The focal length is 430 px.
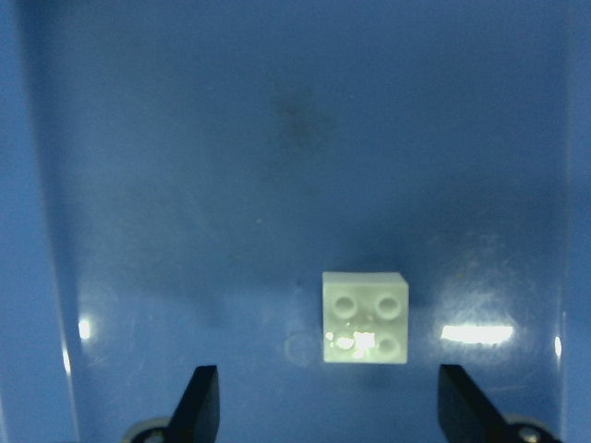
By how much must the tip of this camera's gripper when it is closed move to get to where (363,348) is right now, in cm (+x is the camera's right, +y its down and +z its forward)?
(1.4, -0.7, 1.0)

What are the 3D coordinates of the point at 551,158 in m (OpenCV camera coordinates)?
(0.104, -0.026, 0.176)

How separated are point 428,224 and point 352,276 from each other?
0.130ft

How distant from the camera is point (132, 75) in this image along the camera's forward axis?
0.18 meters

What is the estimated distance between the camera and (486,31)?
0.17 metres

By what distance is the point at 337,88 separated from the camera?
0.18m

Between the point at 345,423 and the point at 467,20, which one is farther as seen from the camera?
the point at 345,423

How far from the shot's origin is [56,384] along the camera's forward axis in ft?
0.61

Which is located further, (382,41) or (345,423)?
(345,423)

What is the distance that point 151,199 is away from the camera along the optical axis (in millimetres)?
189

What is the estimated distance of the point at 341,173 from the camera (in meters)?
0.18

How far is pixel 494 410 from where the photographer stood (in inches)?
4.64

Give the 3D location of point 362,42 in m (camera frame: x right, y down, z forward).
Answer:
(0.026, -0.073, 0.175)

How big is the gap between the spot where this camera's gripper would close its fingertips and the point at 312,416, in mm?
49

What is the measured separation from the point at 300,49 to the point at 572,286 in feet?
0.50

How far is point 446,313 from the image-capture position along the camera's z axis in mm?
187

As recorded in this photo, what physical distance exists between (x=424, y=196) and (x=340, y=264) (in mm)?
46

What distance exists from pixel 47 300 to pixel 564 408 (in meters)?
0.23

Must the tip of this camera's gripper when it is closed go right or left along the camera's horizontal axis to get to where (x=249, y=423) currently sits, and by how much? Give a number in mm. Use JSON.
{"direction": "left", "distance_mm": 35}

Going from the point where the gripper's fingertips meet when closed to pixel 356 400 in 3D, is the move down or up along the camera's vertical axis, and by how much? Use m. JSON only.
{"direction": "down", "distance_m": 0.023}

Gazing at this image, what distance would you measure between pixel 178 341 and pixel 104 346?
0.04 m

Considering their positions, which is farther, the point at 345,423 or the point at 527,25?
the point at 345,423

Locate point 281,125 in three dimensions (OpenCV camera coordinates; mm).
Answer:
(-8, -40, 181)

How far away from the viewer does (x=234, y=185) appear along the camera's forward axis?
186mm

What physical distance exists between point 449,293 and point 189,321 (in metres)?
0.12
